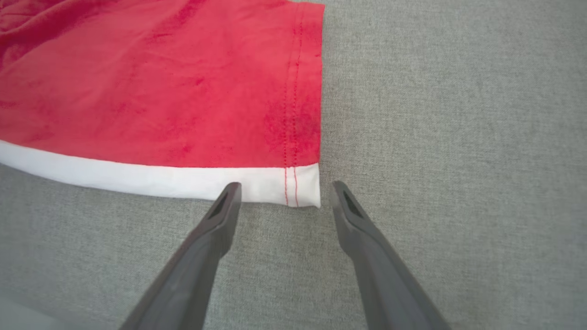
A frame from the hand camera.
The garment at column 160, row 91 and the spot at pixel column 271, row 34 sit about 0.078 m from each other.
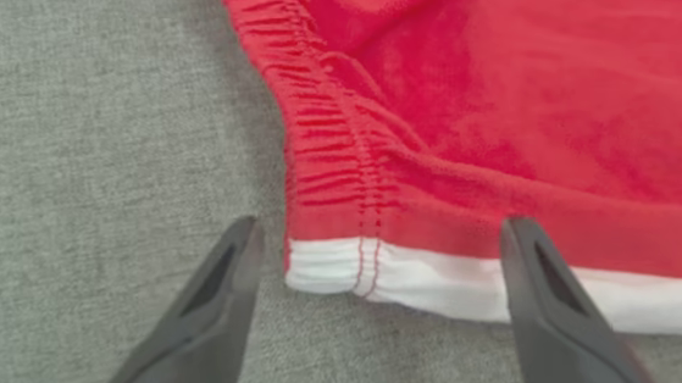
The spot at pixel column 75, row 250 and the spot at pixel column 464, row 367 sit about 0.091 m from each other.
